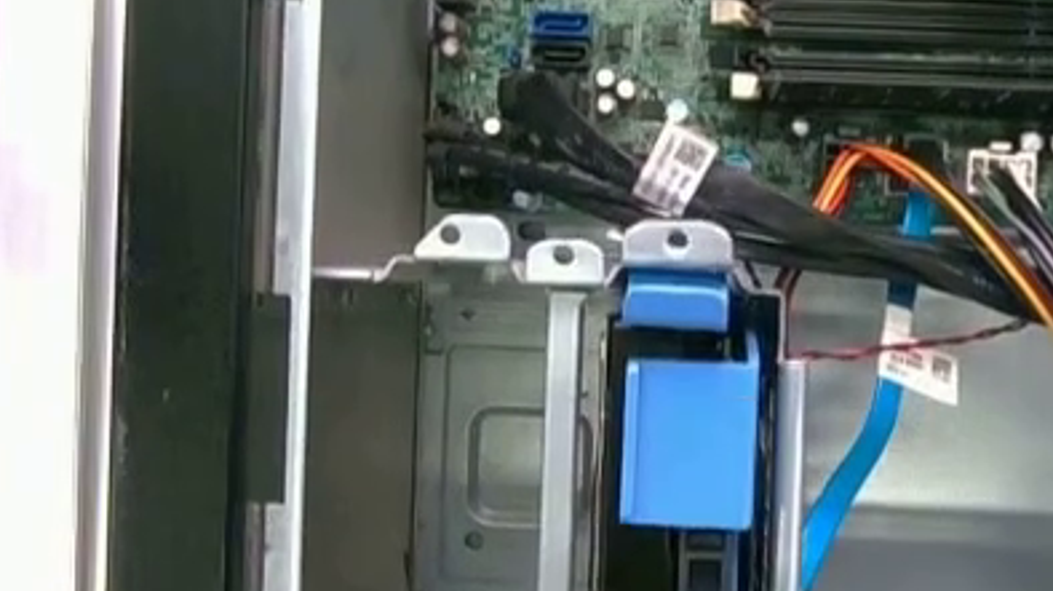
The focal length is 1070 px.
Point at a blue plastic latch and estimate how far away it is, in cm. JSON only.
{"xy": [688, 426], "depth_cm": 16.8}
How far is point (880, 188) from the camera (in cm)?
29.9
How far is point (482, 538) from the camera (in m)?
0.323
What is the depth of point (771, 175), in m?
0.307
